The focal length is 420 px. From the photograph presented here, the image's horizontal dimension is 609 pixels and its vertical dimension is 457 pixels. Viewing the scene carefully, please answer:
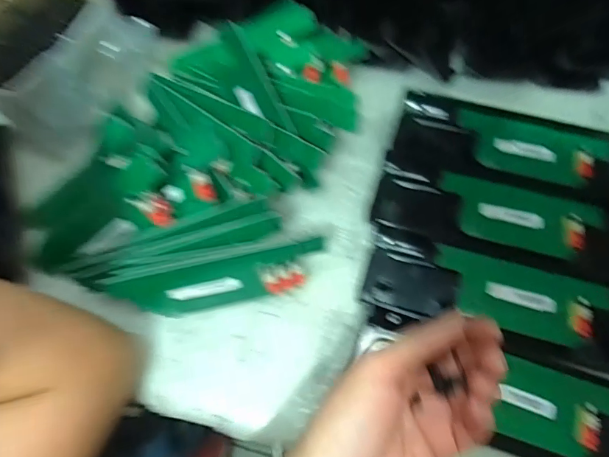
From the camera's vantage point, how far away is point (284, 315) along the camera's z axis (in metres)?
0.337

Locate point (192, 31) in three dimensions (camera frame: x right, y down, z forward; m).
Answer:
(-0.113, -0.202, 0.442)

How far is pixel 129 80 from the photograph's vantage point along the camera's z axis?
403 mm

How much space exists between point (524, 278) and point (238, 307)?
0.230 meters

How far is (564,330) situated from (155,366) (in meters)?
0.309

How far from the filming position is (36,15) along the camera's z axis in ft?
1.304

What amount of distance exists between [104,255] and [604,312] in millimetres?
374

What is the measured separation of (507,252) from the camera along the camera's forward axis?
0.332 metres

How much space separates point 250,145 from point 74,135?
17.2cm

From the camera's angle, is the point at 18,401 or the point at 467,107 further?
the point at 467,107

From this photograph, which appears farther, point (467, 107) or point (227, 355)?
point (467, 107)

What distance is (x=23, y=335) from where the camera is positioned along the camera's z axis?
0.935 feet

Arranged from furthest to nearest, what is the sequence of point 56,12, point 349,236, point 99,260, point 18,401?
1. point 56,12
2. point 349,236
3. point 99,260
4. point 18,401

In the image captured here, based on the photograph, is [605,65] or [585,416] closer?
[585,416]

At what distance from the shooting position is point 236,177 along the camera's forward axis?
342 mm

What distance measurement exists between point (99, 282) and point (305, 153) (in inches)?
6.95

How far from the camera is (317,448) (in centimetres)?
19.5

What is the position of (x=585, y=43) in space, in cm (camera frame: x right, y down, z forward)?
(25.0, -16.5, 34.9)

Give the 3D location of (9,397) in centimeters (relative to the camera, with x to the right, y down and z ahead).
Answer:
(-16.9, 9.8, 26.0)

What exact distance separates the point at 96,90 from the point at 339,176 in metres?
0.227

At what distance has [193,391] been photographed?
0.321 meters

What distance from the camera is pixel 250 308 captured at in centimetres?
34.0

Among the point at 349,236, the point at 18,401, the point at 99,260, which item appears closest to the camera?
the point at 18,401
